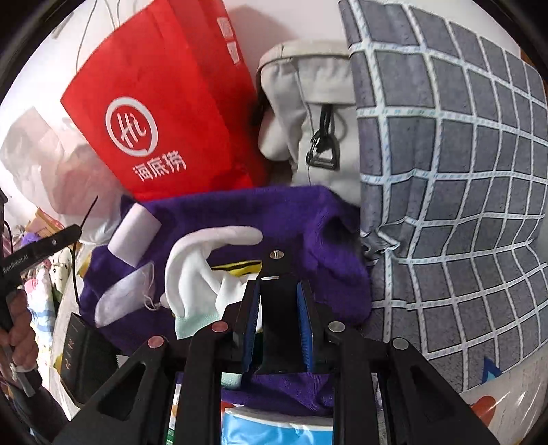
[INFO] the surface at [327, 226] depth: 16.8cm.
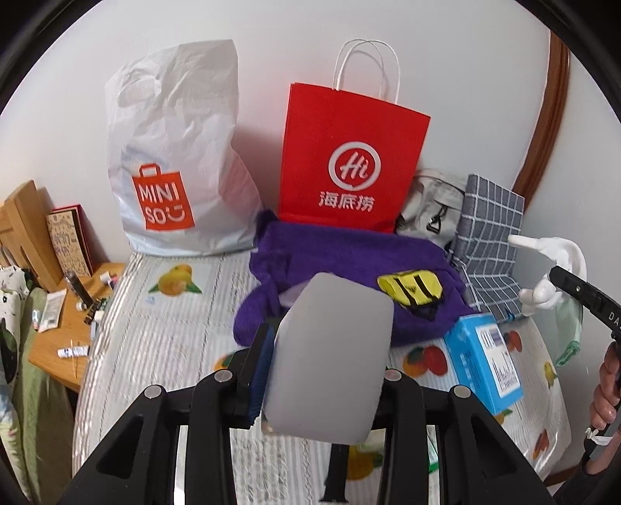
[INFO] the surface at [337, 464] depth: 19.4cm.
